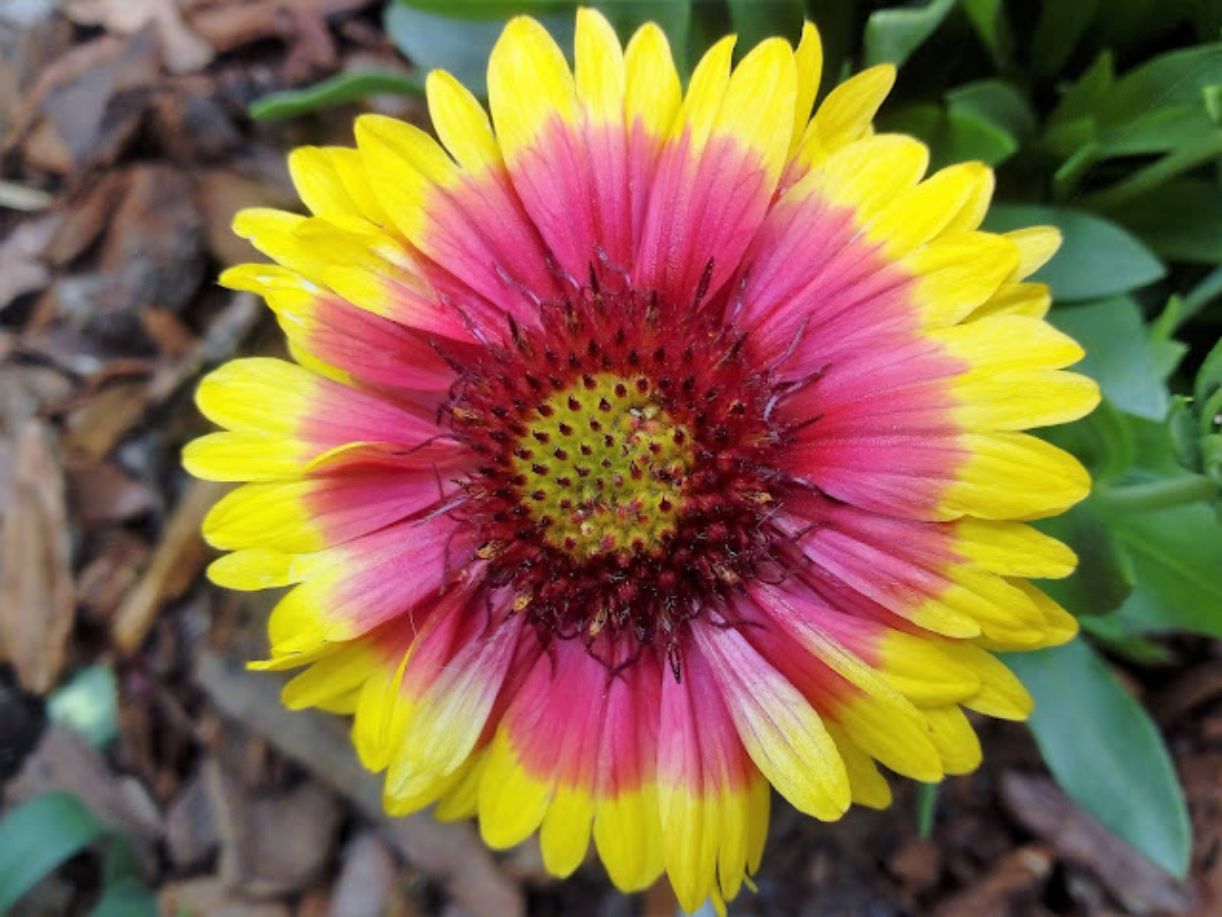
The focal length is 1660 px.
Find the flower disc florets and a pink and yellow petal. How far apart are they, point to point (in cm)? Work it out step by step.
Flower disc florets: pixel (617, 463), depth ~ 13.6 cm
Pink and yellow petal: pixel (720, 161), depth ~ 12.8 cm
Gap across the image ~ 2.5 cm
Depth gap = 13.6 - 12.8 = 0.8 cm
Total distance = sqrt(gap across the image**2 + depth gap**2) = sqrt(2.5**2 + 0.8**2) = 2.6 cm
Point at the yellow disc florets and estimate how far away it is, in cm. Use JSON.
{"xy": [604, 467], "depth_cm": 13.6}
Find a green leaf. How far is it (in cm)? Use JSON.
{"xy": [1106, 751], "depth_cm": 15.5}
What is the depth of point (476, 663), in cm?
13.7
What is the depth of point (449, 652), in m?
0.14
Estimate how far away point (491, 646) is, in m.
0.14
